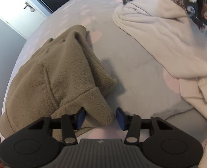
**What's the camera's distance to the cream fleece garment at (166, 36)?**
Roughly 0.177 meters from the viewpoint.

**What's the camera's distance to point (44, 2)?**
Roughly 1.492 meters from the viewpoint.

**What's the camera's distance to point (80, 134)?**
Roughly 0.190 meters from the viewpoint.

